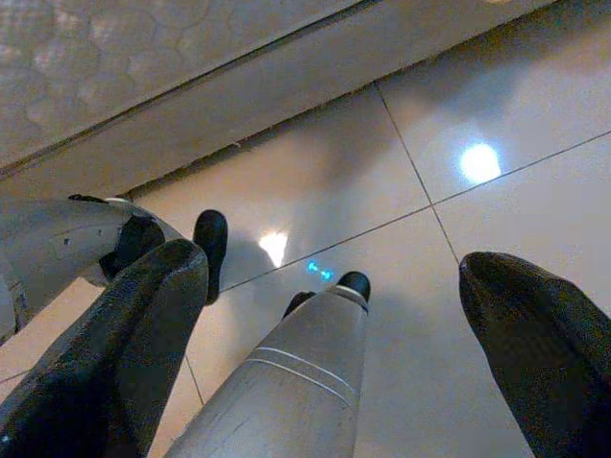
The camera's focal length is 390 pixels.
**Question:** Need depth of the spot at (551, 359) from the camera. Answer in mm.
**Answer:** 68

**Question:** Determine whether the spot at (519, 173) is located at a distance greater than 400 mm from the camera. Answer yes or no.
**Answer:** yes

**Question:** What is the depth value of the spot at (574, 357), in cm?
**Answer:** 6.3

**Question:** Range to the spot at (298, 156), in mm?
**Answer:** 746

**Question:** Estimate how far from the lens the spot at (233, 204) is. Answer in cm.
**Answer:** 75.4

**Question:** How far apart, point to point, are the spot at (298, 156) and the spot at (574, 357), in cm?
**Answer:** 70.3

